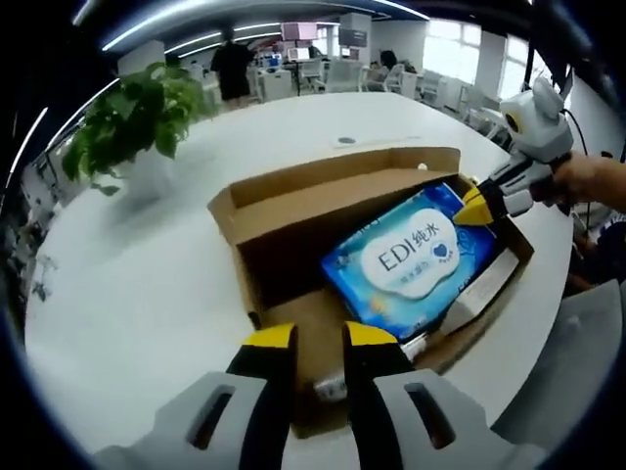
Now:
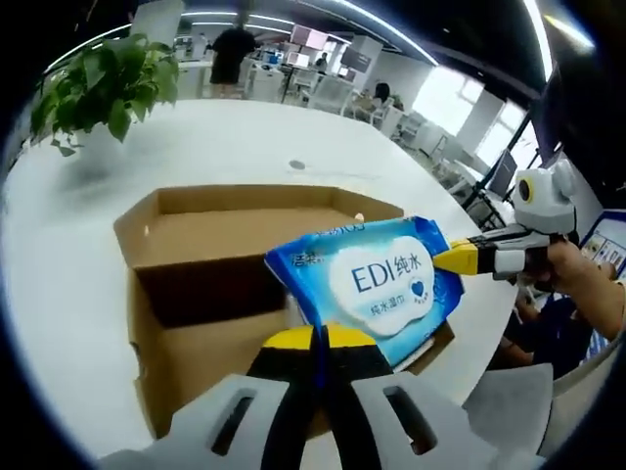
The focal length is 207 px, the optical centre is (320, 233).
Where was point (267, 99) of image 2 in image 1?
[284, 97]
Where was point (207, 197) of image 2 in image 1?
[276, 181]
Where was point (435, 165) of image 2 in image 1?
[464, 118]
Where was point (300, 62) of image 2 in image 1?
[301, 55]
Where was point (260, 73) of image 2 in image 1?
[268, 78]
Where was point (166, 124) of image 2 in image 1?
[200, 142]
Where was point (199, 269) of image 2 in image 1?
[298, 231]
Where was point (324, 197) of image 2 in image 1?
[383, 159]
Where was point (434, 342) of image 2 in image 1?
[516, 263]
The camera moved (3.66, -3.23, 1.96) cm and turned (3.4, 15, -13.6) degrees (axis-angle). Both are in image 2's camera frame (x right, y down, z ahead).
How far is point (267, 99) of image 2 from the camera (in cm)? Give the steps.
Match in image 1: (284, 97)
Lens distortion: too large to triangulate
Estimated depth ≈ 241.7 cm
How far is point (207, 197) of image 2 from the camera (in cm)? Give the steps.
Match in image 1: (276, 181)
Lens distortion: too large to triangulate
Estimated depth ≈ 26.1 cm
